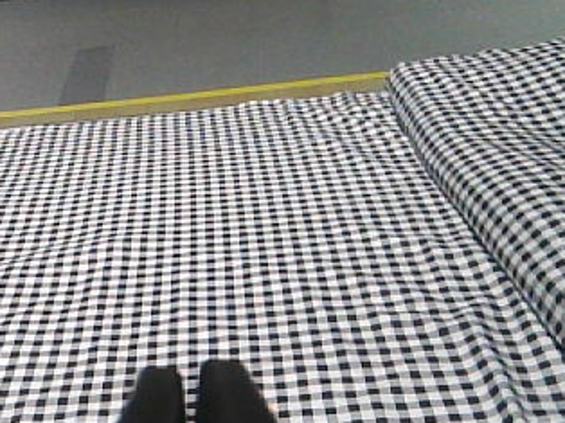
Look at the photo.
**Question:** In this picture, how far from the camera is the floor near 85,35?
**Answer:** roughly 3684 millimeters

